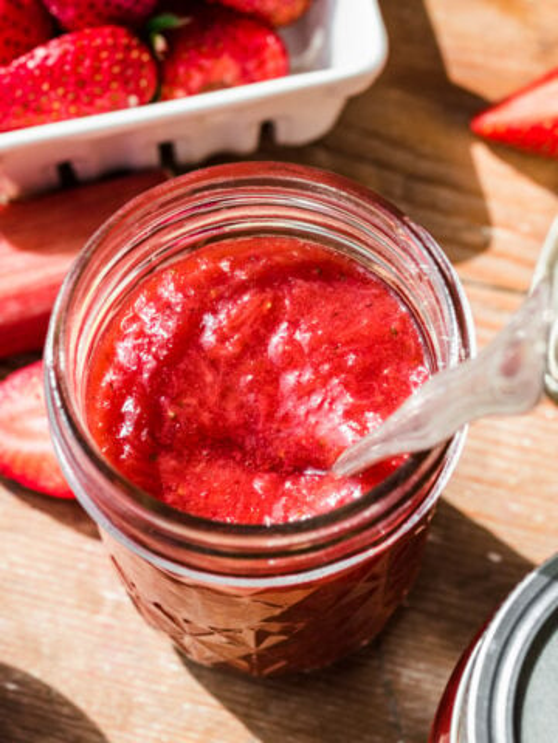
**Question:** Tell me if the jar rim at (194, 186) is wider than 4 centimeters.
a: No
b: Yes
**Answer:** b

**Question:** How far should the jaws open to grab the glass mason jar at (241, 562)?
a: 7 centimeters
b: 15 centimeters
**Answer:** a

**Question:** So how far away from us is the glass mason jar at (241, 562) in this picture?
a: 28 centimeters
b: 8 centimeters
c: 52 centimeters
d: 15 centimeters
**Answer:** a

**Question:** Seen from the camera, which is farther off, the jar rim at (194, 186) or the spoon handle at (467, 390)?
a: the jar rim
b: the spoon handle
**Answer:** a

